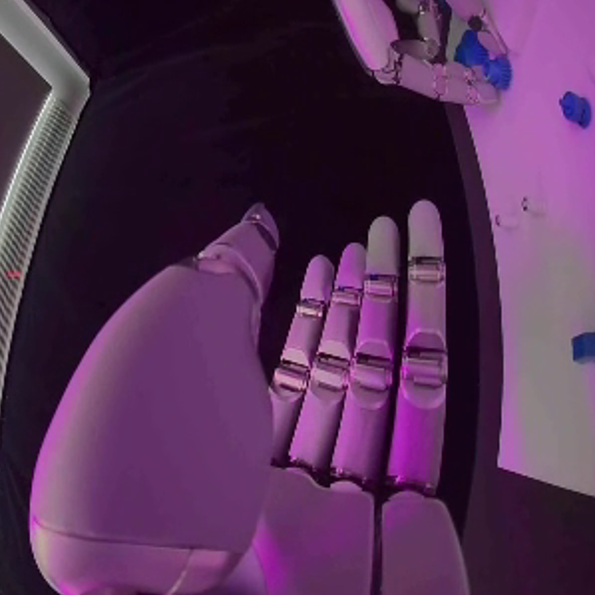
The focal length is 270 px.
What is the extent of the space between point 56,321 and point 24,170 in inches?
28.79

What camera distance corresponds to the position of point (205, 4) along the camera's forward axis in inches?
39.69

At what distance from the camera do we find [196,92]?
3.006ft

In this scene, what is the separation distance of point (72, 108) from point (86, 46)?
14.63 inches

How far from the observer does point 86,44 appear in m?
1.03

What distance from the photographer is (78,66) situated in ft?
3.50

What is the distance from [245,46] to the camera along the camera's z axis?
0.94 m

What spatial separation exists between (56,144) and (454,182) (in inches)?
70.48

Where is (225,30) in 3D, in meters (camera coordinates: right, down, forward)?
(-0.271, -1.006, 1.000)

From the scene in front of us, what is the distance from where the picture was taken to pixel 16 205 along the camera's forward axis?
786 mm

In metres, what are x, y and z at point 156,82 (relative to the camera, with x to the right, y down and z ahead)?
(-0.621, -0.839, 1.005)

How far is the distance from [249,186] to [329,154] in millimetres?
241

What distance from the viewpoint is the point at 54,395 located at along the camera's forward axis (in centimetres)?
67.6

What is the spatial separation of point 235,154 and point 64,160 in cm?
110.9

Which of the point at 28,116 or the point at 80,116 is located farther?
the point at 80,116

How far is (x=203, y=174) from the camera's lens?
794 mm

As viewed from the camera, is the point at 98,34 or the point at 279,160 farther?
the point at 98,34

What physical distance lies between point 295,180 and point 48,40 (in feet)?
5.59

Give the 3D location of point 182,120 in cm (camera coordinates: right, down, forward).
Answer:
(-41.7, -55.7, 88.7)

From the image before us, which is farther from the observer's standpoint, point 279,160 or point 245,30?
point 245,30

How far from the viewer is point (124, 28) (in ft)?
3.39
